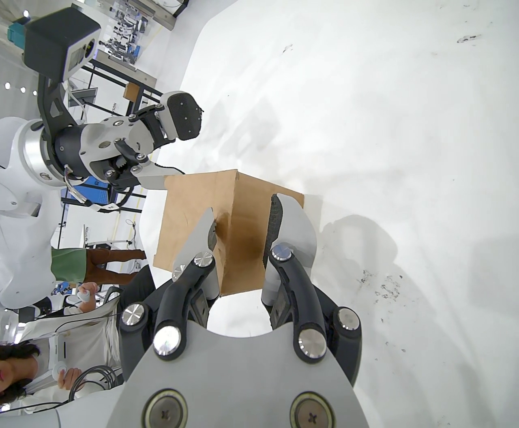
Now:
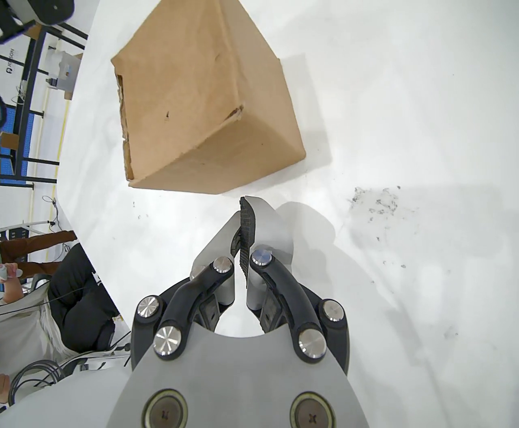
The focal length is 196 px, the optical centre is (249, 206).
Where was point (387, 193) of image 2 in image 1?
[390, 280]
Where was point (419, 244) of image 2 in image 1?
[417, 332]
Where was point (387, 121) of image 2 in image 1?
[391, 216]
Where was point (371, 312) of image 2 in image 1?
[373, 387]
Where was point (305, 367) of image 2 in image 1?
on the gripper
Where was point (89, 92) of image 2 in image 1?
[172, 154]
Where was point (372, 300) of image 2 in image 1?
[374, 376]
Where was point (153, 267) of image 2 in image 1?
hidden
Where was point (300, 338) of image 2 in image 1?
on the gripper
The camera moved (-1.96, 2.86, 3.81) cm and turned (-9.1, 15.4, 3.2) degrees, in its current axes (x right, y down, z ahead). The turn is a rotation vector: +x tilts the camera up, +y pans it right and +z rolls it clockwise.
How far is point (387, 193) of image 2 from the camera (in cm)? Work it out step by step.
Match in image 1: (390, 280)
Lens distortion: too large to triangulate
Depth by eye ~ 10.2 cm
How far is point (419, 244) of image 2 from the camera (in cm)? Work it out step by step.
Match in image 1: (417, 332)
Lens distortion: too large to triangulate
Depth by eye ~ 9.4 cm
